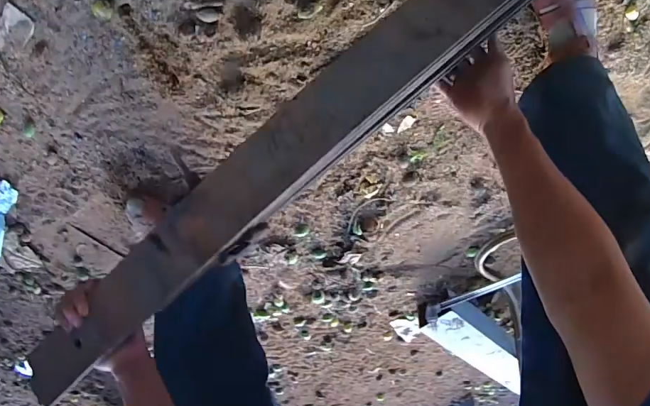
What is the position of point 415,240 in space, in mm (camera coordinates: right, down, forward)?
(184, 78, 882)

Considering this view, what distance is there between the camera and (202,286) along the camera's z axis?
0.646m

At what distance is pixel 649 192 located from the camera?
381 mm

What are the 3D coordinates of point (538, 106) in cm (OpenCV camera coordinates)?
(29.2, -12.9, 53.6)

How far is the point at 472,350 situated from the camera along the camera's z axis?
1.049 metres

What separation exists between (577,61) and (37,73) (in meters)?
0.814

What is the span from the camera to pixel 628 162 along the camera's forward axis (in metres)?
0.420

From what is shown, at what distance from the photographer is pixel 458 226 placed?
0.867 metres

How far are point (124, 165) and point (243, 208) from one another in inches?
15.11

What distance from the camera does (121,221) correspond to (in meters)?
0.791

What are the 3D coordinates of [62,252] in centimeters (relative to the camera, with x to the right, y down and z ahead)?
(-58.1, 12.3, 83.4)

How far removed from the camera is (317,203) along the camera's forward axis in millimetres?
784

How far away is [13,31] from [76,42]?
0.123 m

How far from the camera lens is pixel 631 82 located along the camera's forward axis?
0.641m

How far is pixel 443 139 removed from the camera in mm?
707

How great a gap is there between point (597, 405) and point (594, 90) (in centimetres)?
42.2
